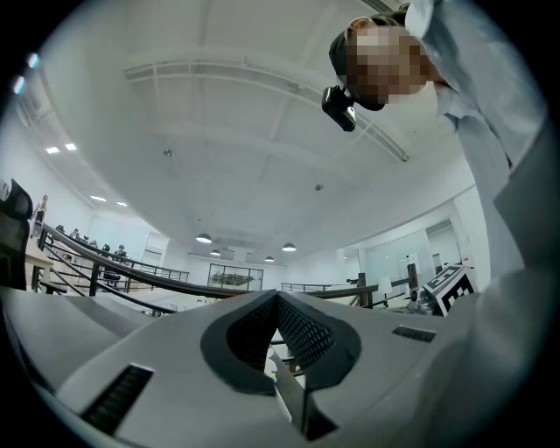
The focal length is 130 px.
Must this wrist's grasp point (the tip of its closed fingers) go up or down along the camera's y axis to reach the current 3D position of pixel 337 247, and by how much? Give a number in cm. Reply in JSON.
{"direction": "down", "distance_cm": 74.8}

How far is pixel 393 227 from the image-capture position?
2.533 m

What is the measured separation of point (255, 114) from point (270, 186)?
1929 mm

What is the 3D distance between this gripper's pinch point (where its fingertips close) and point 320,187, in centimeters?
278.4

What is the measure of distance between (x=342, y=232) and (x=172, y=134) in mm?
5154

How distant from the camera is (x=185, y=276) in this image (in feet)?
18.557

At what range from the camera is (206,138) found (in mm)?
2286

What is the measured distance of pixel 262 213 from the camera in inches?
189.38

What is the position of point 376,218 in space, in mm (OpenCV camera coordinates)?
(2465, -121, 2949)

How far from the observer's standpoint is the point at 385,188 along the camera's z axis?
2.750 meters

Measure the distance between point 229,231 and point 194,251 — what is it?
229.3 cm

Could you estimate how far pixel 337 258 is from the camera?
4.569 m

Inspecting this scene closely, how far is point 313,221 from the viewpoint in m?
5.265

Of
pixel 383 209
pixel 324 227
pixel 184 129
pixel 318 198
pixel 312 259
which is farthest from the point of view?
pixel 312 259

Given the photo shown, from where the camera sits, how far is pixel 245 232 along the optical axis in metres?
6.133

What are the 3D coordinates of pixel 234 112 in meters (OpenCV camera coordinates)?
(-0.807, -1.972, 1.876)

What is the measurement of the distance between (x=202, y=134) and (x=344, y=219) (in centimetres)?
436.9

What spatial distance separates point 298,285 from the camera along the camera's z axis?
6.022m

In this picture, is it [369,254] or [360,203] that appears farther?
[369,254]

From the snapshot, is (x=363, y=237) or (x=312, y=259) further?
(x=312, y=259)

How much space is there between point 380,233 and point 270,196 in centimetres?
321.8

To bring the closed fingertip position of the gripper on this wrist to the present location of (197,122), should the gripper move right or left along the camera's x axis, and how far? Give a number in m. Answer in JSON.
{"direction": "left", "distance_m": 1.621}

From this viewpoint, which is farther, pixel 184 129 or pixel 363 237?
pixel 363 237

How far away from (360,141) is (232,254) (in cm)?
682.2

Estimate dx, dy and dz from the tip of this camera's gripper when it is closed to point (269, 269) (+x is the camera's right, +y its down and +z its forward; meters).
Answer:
(-0.548, 2.333, 6.497)

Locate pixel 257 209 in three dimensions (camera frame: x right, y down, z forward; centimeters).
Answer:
(-79.7, -47.5, 458.3)

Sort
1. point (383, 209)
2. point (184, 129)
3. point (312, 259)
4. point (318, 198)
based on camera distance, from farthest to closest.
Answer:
point (312, 259), point (318, 198), point (383, 209), point (184, 129)
